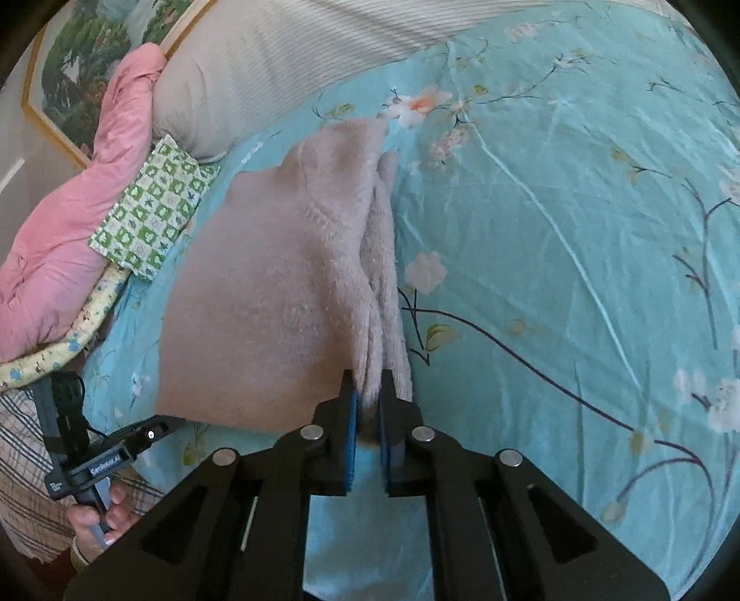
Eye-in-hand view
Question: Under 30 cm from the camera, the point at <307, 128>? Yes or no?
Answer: No.

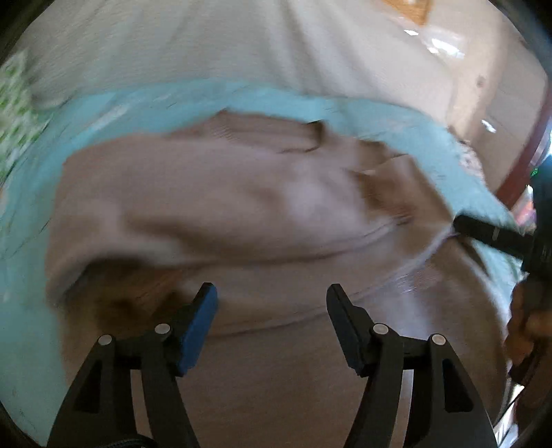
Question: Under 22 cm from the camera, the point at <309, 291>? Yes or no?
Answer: Yes.

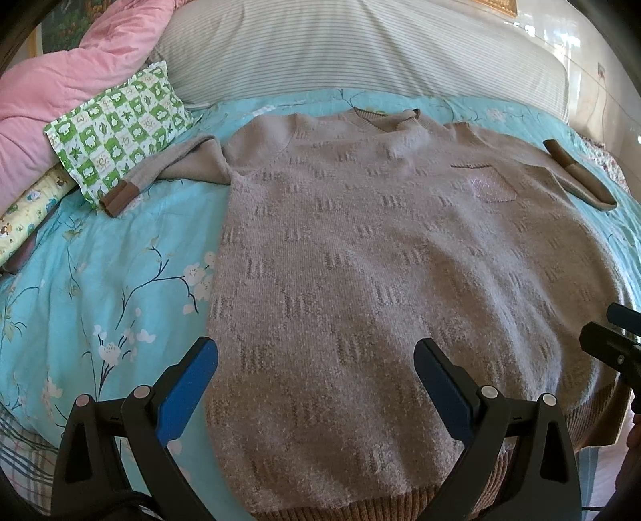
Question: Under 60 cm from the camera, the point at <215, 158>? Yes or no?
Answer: Yes.

